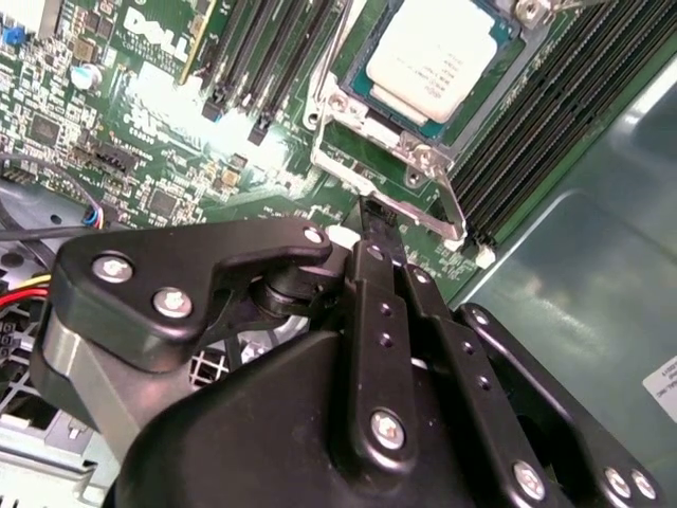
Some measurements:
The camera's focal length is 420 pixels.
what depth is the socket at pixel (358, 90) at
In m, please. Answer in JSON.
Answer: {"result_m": 0.177}
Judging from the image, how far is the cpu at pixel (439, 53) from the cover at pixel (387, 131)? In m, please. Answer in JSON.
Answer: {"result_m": 0.037}
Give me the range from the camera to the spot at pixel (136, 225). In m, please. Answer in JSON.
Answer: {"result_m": 0.214}
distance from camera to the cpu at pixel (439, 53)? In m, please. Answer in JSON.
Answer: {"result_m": 0.168}
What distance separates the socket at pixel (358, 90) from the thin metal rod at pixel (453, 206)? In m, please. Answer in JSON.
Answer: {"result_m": 0.069}
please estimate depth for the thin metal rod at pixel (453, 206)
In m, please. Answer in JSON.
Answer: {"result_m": 0.197}
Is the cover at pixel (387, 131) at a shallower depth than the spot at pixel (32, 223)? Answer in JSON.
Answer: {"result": true}
